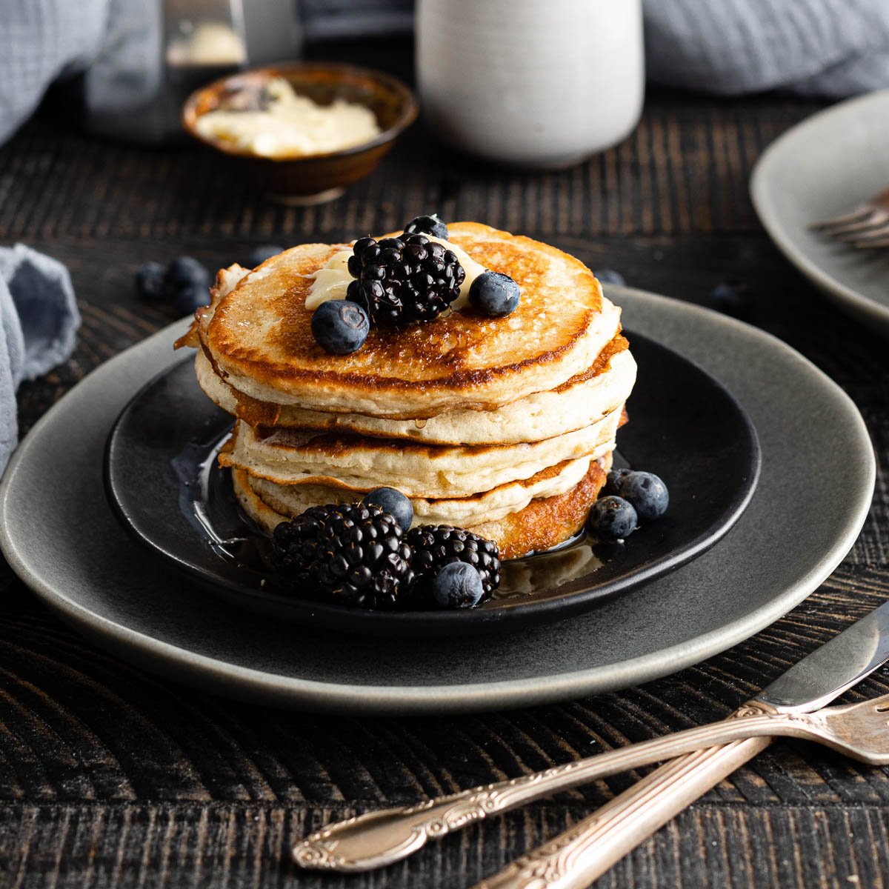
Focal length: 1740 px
(1) How big is the small bowl of butter @ (x=301, y=124) along its longest side? Give it in cm. Format: JSON
Solution: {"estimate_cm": 8.9}
(2) the blackberry @ (x=345, y=555), width
Give it in cm. Format: JSON
Solution: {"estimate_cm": 2.2}
(3) From the image, estimate how long the black plate @ (x=527, y=591) really is. Give it in cm. Format: JSON
Solution: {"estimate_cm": 16.1}
(4) Check the length of the pancake @ (x=410, y=354). Give it in cm. Format: JSON
Solution: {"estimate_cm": 10.6}
(5) Q: distance between the pancake @ (x=410, y=354) and the small bowl of butter @ (x=301, y=124)? Give it in cm. Format: JSON
Solution: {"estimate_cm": 27.5}
(6) How long is the blackberry @ (x=345, y=555) physically? Give it in cm. Format: JSON
Solution: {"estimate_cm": 3.3}
